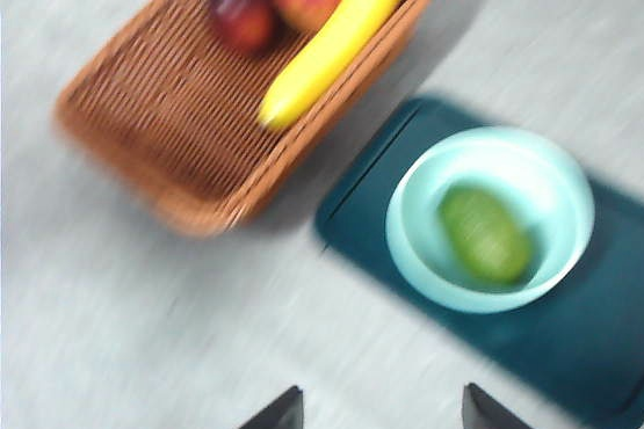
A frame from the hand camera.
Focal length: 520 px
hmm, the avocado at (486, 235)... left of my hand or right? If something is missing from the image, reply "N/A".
right
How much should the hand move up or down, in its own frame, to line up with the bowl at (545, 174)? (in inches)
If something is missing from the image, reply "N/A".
up by 0.4
